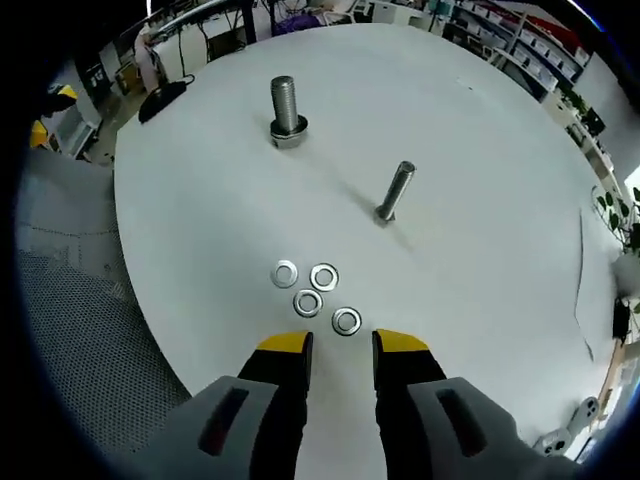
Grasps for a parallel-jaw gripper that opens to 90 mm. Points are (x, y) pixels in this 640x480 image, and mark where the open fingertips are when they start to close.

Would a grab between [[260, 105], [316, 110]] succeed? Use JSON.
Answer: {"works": true}

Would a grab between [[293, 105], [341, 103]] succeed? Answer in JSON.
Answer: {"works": false, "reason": "finger_hits_object"}

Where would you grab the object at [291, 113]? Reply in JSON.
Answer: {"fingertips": [[258, 126], [305, 93]]}

